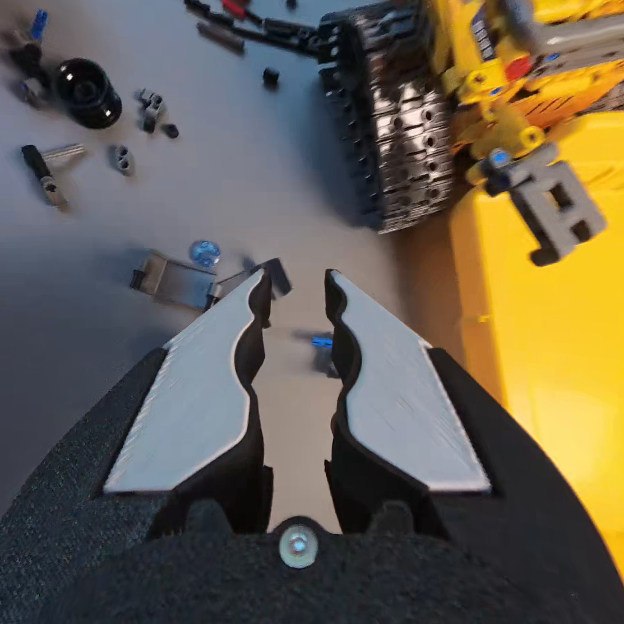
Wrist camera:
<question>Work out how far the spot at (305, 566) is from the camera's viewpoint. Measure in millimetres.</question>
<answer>51 mm</answer>
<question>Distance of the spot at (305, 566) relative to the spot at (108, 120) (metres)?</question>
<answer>0.250 m</answer>
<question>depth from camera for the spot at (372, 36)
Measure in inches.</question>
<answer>6.2 in</answer>
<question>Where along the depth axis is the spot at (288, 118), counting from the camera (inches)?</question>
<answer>9.1 in</answer>
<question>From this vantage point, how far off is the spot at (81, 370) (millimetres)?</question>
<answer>200 mm</answer>
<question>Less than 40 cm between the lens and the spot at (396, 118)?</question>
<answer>yes</answer>
